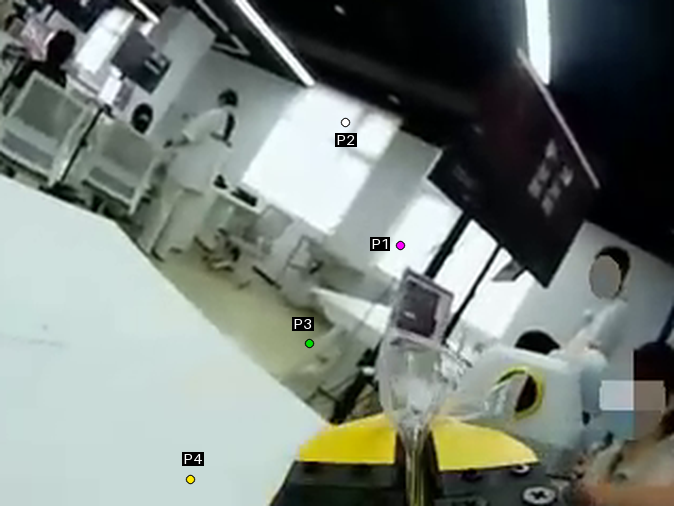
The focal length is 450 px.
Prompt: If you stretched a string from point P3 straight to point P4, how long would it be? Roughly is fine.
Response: 373 centimetres.

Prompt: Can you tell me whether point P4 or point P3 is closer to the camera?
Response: Point P4.

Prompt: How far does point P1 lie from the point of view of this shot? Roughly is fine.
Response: 499 centimetres.

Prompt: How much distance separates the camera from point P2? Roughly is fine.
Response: 551 centimetres.

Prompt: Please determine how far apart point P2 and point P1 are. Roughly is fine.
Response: 175 centimetres.

